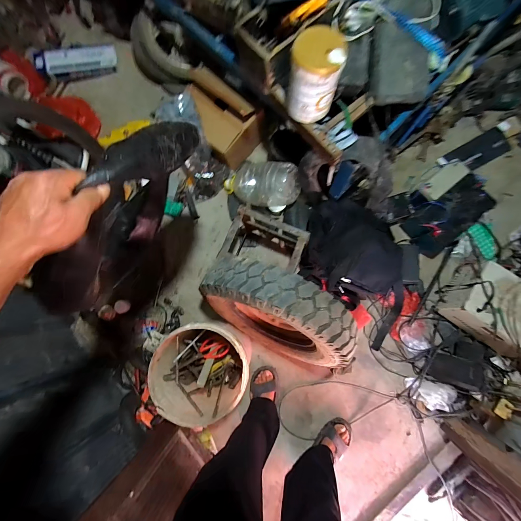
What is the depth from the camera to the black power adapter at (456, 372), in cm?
96.1
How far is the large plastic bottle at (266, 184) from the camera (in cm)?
107.8
